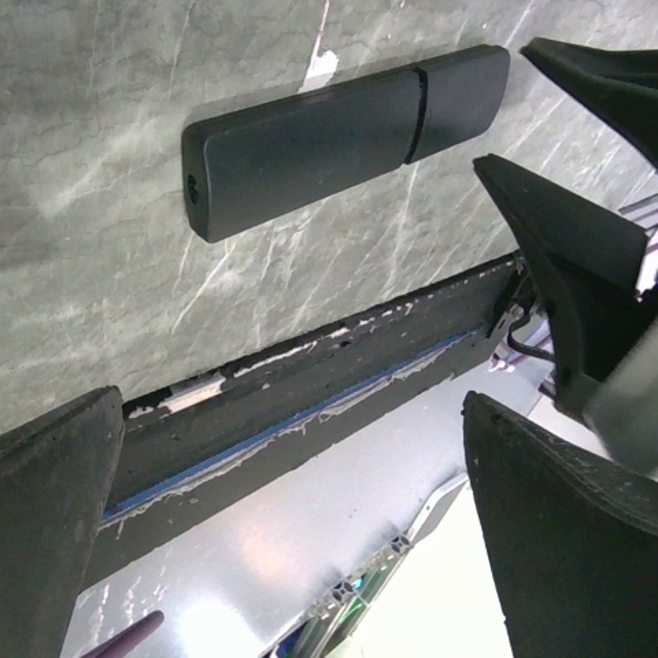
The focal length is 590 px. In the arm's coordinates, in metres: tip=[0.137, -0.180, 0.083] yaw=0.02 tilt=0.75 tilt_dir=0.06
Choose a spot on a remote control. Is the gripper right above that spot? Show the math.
Remote control: pixel (344, 137)
Going straight down, the gripper lands at: (127, 249)
Offset right in the image ≈ 0.079 m
Offset up in the image ≈ 0.014 m
Image right, in the arm's axes = (cos(yaw), sin(yaw)) = (cos(0.02), sin(0.02)) = (1.000, 0.020)
Image up, in the arm's axes = (-sin(yaw), cos(yaw)) = (-0.020, 1.000)
Move = offset right × image right + offset up × image up = 0.079 × (1.000, 0.020) + 0.014 × (-0.020, 1.000) = (0.079, 0.016) m
Target = tip + move = (0.137, -0.180) + (0.079, 0.016) = (0.216, -0.164) m
Length of the move = √(0.079² + 0.016²) = 0.081 m
Lined up (within 0.02 m)? 0.081 ≥ 0.02, so no
